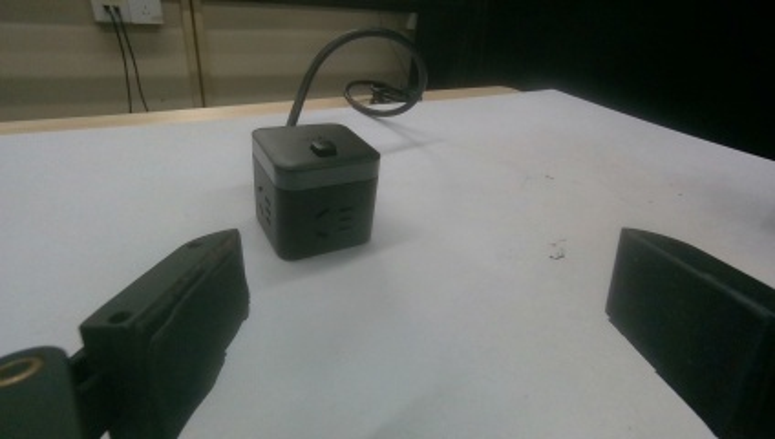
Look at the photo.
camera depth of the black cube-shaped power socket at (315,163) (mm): 202
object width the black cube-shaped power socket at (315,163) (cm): 6.9
